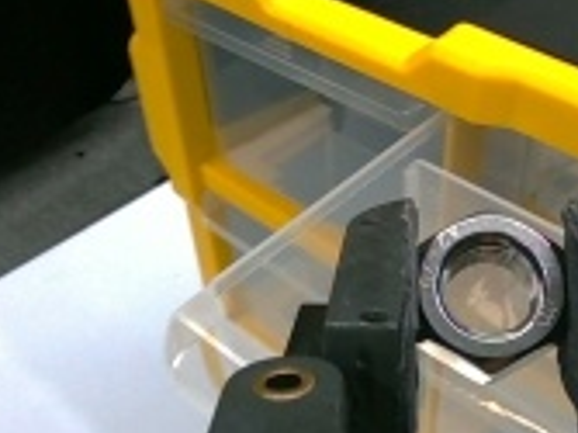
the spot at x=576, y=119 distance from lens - 6.5 in
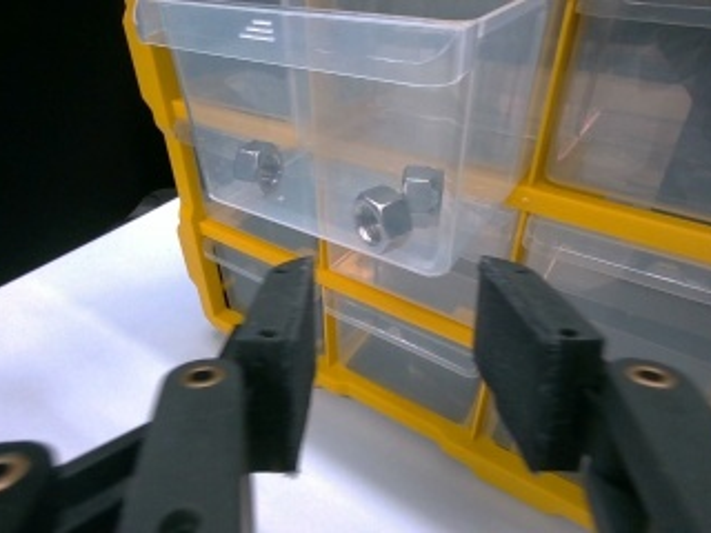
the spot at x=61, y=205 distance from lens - 55.6 in
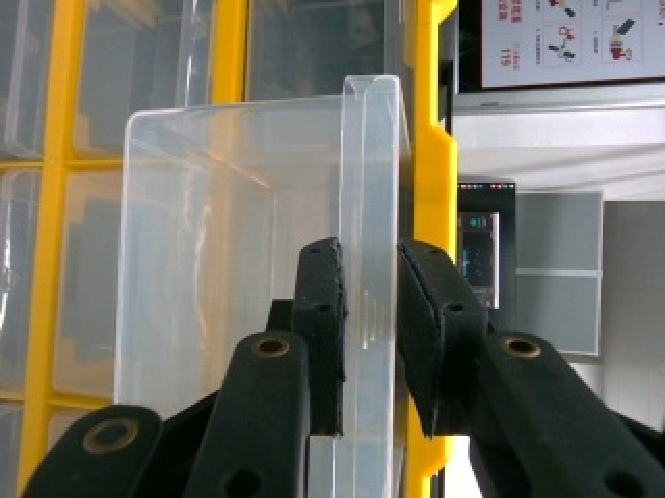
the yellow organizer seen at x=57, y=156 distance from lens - 9.0 in
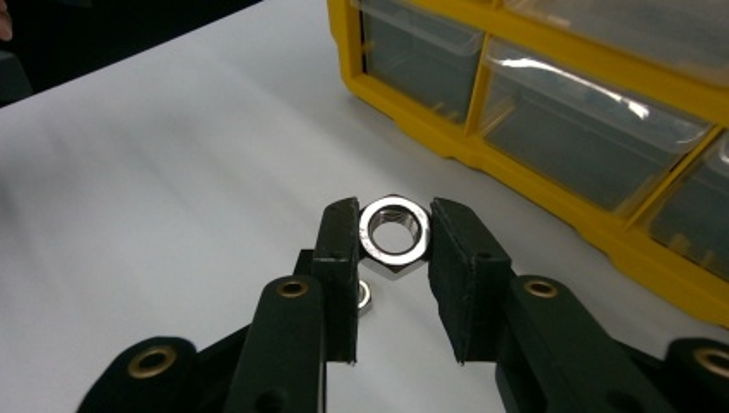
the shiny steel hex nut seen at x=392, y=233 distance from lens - 10.3 in
